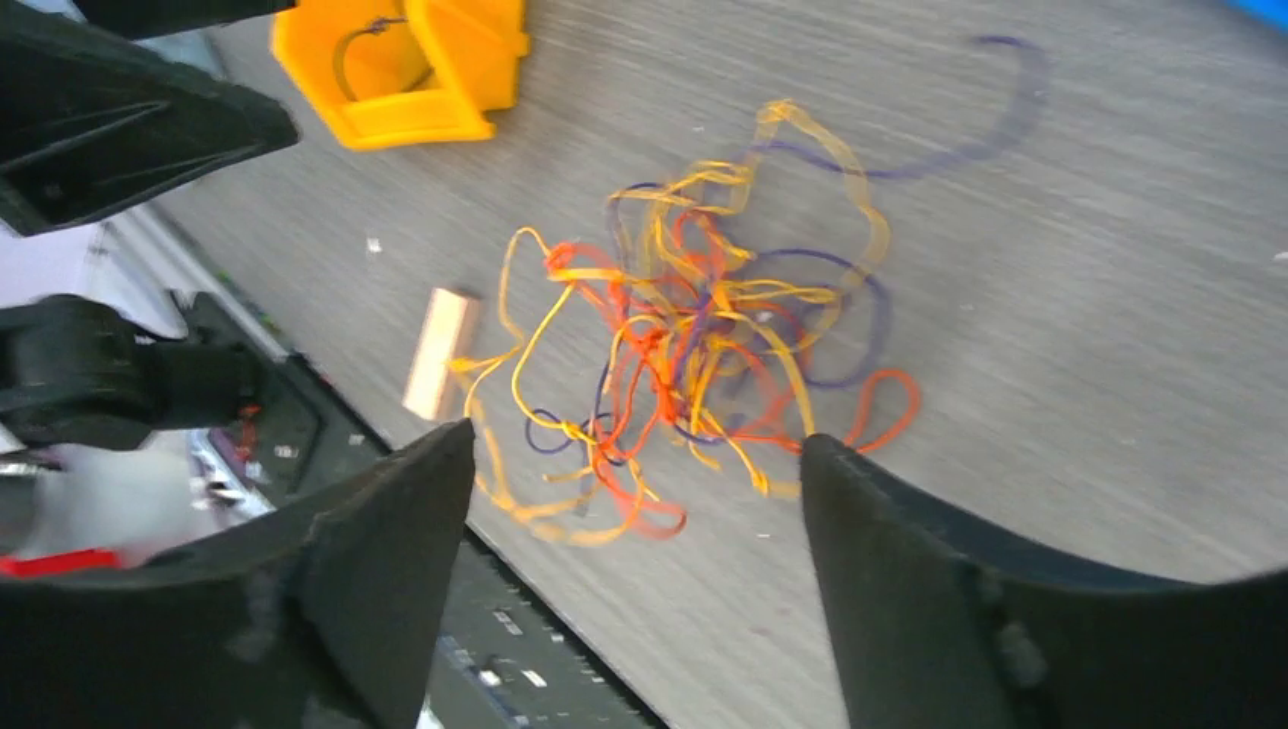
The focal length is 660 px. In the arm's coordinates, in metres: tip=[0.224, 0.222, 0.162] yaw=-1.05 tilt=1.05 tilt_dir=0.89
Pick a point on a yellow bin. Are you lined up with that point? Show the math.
Yellow bin: at (400, 69)
Spot straight below the gripper: (827, 426)
Gap right in the image ≈ -0.265 m
Gap up in the image ≈ 0.220 m
Image right, in the arm's axes = (cos(yaw), sin(yaw)) = (cos(-1.05), sin(-1.05)) = (0.498, -0.867)
Image up, in the arm's axes = (-sin(yaw), cos(yaw)) = (0.867, 0.498)
Move = gap right × image right + gap up × image up = -0.265 × (0.498, -0.867) + 0.220 × (0.867, 0.498) = (0.059, 0.339) m
Goal = tip + move = (0.224, 0.222) + (0.059, 0.339) = (0.283, 0.561) m
Length of the move = √(0.059² + 0.339²) = 0.344 m
Lined up (within 0.02 m)? 0.344 ≥ 0.02, so no
